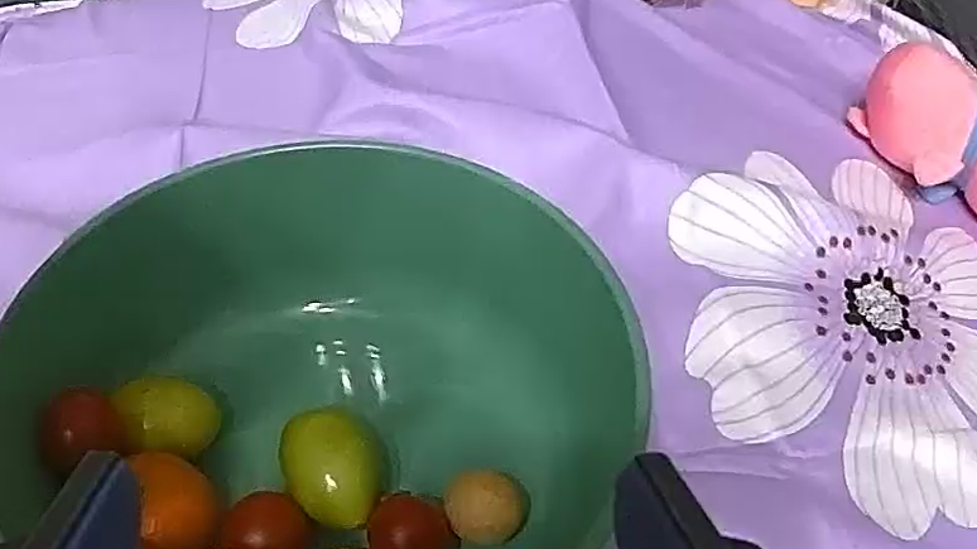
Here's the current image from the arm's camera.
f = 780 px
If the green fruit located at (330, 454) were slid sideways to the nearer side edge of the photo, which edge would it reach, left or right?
Left.

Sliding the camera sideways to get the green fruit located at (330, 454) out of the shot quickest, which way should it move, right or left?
Right.

